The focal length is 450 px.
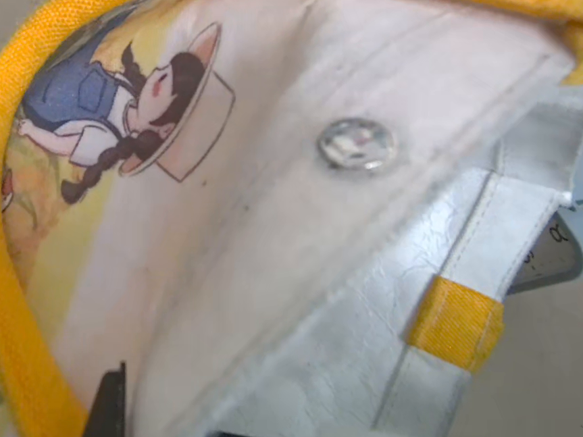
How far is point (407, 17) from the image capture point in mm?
96

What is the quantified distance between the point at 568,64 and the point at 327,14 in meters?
0.042

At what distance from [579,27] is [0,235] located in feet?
0.452

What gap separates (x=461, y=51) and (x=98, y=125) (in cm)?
10.1

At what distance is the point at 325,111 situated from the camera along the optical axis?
0.084m

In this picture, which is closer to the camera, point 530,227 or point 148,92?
point 148,92

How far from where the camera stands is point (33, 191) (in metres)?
0.132

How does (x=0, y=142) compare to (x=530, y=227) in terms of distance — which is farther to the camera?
(x=530, y=227)

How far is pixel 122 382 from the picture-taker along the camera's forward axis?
8.5 cm

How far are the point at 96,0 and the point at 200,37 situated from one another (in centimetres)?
4.2

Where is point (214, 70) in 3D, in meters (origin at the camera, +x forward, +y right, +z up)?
(0.122, -0.021, 0.039)

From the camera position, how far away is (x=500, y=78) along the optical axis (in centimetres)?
8.8

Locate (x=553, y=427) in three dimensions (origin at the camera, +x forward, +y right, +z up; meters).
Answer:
(0.374, 0.153, -0.117)

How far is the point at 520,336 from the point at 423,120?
342 mm

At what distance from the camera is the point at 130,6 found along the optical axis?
5.69 inches

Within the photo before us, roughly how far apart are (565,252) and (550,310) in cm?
8.5

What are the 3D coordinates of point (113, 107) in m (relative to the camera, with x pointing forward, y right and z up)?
(0.137, -0.057, 0.034)

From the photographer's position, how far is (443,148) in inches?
3.18

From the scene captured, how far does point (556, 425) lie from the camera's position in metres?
0.375

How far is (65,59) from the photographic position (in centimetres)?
14.7
